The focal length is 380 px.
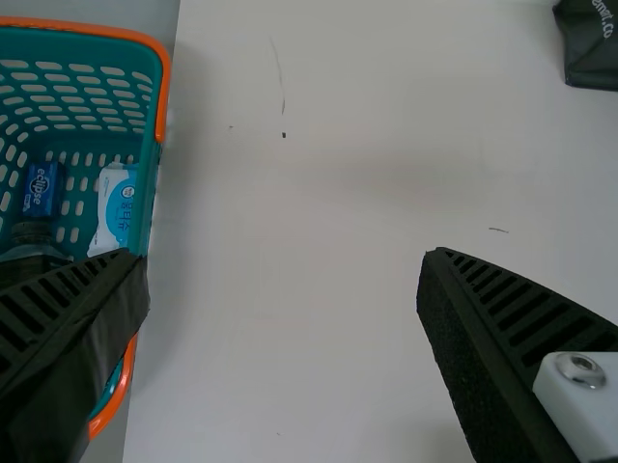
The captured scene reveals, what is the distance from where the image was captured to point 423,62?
18.21 inches

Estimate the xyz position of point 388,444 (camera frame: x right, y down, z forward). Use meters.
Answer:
(0.073, 0.202, 0.344)

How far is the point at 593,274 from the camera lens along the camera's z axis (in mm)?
411

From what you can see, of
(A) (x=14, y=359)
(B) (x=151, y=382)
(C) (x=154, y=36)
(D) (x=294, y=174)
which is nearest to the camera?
(A) (x=14, y=359)

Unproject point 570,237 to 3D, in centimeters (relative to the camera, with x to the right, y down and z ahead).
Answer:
(29.4, 1.4, 42.0)

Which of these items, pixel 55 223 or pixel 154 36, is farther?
pixel 154 36

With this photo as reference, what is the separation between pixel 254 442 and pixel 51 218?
0.386 metres

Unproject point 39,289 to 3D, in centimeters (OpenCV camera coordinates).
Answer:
(-6.2, 1.5, 8.5)

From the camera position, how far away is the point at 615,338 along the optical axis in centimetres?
7.1

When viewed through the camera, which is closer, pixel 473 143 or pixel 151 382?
pixel 151 382

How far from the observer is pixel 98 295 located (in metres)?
0.089

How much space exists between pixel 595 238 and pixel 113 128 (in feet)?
2.029

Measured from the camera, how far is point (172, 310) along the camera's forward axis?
1.166ft

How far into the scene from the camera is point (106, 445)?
1.098ft

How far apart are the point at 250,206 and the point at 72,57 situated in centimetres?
25.2

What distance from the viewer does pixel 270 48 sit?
0.444 meters

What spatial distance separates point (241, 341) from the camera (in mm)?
355

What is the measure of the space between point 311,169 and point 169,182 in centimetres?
14.9

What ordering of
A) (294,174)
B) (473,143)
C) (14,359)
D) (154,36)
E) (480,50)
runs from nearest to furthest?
(14,359) < (294,174) < (473,143) < (480,50) < (154,36)

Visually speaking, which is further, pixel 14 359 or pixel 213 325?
pixel 213 325

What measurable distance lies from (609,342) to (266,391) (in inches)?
12.54

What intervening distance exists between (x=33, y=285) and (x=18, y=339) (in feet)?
0.052

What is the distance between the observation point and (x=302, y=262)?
0.381 metres
